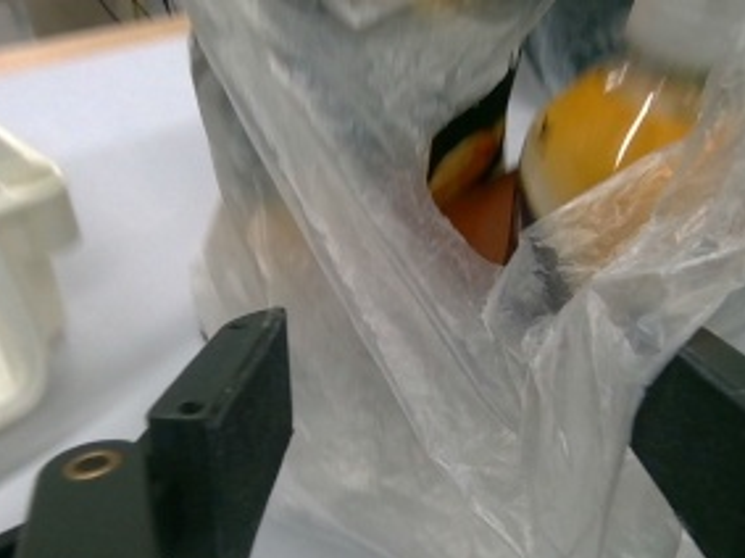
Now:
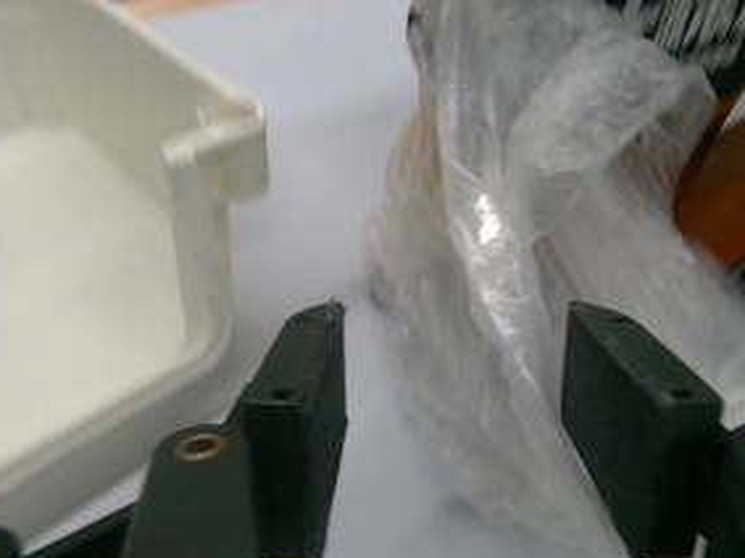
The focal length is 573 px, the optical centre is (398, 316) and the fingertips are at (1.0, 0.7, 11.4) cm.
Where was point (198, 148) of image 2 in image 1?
out of view
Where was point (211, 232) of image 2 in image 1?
[17, 287]
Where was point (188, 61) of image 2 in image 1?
out of view
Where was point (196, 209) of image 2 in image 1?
out of view
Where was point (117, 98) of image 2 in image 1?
out of view
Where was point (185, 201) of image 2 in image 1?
out of view
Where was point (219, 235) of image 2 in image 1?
[38, 285]
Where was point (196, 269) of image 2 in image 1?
[1, 319]
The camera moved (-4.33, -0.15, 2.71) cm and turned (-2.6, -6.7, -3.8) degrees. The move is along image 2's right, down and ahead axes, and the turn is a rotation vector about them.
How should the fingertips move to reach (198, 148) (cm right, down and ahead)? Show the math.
Same point in image 1: out of view, so can't triangulate
Estimated depth ~ 14.6 cm
Right of the camera = (x - centre x) * depth / focal length = (198 - 398) * 14.6 / 573 = -5.1 cm
Down from the camera = (y - centre y) * depth / focal length = (148 - 316) * 14.6 / 573 = -4.3 cm
Offset = (right, down, depth) - fingertips = (-5.1, -4.3, 14.6) - (1.0, 0.7, 11.4) = (-6.1, -5.0, 3.2) cm
Between the fingers? no
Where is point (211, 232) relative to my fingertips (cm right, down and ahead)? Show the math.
Same point in image 1: (17, 287)
Lens distortion: small
Without the rotation = (17, 287) rotated by (2.6, 6.7, 3.8) degrees = (109, 242)
Shift in x = 109 - 211 = -102 px
Pixels from centre = 109 - 398 = -289 px
Depth = (focal length * move right - pixels from centre * move ahead) / shift = (573 * (-4.33) - (-289) * 2.71) / (-102) = (-2481.09 - (-783.19)) / (-102) = -1697.9 / (-102) = 16.6 cm
Right of the camera = (x - centre x) * depth / focal length = (211 - 398) * 16.6 / 573 = -5.4 cm
Down from the camera = (y - centre y) * depth / focal length = (232 - 316) * 16.6 / 573 = -2.4 cm
Offset = (right, down, depth) - fingertips = (-5.4, -2.4, 16.6) - (1.0, 0.7, 11.4) = (-6.4, -3.1, 5.2) cm
Between the fingers? no
